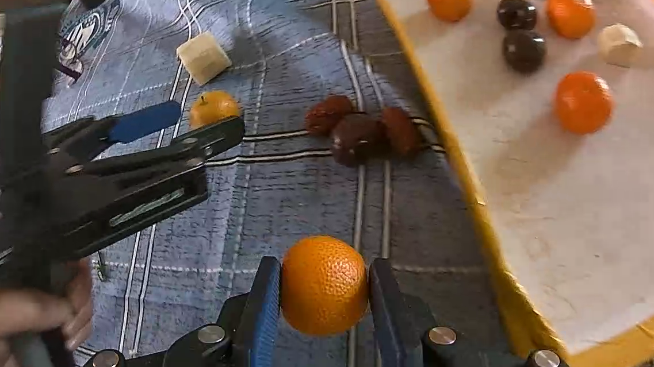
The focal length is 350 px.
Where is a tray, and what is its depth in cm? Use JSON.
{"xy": [615, 236], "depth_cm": 13.5}
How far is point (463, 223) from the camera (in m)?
0.17
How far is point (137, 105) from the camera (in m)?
0.29
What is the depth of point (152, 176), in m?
0.14
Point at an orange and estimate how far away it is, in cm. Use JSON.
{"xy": [325, 286], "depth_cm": 11.0}
